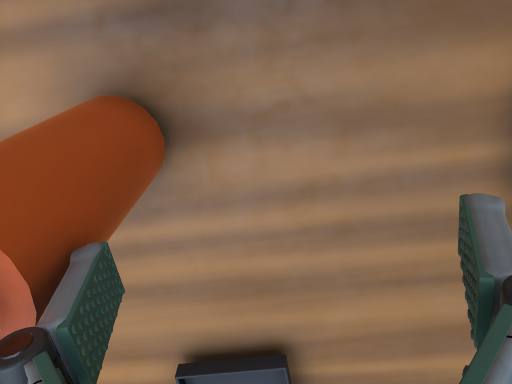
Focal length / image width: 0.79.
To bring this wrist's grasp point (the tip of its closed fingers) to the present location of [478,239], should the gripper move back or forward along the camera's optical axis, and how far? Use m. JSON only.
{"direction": "back", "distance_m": 0.039}

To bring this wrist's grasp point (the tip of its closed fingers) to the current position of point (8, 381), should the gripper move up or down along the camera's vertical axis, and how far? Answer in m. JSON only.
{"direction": "down", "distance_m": 0.027}

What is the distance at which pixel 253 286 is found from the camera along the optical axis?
33.4cm

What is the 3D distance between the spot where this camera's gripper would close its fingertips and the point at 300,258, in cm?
16.9

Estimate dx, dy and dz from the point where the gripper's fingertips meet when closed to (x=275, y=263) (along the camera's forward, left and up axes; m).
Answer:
(0.167, -0.009, -0.036)

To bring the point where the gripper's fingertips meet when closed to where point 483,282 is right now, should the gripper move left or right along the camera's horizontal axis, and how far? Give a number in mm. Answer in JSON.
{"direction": "right", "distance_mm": 51}

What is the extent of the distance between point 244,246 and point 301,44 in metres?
0.154

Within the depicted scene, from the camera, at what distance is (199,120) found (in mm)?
279

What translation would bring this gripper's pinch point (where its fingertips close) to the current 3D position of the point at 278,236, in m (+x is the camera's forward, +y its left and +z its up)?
(0.156, -0.011, -0.013)

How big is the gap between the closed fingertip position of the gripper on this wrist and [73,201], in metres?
0.081

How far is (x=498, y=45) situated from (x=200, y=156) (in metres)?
0.203

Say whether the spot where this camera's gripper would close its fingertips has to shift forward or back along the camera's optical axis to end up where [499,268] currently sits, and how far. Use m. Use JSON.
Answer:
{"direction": "back", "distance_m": 0.053}

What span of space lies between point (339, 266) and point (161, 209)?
14.5 centimetres

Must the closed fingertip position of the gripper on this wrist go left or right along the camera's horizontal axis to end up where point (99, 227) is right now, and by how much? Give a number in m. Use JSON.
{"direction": "left", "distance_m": 0.075}

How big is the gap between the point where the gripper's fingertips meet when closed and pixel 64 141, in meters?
0.106

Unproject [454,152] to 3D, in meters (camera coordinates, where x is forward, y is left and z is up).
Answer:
(0.279, -0.136, 0.027)

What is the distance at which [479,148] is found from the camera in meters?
0.277

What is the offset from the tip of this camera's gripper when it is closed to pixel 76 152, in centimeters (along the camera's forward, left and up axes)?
(2.5, 8.7, 3.9)

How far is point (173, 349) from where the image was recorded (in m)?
0.367

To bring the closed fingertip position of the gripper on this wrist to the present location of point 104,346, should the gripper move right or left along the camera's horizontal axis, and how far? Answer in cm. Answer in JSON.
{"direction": "left", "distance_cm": 5.7}
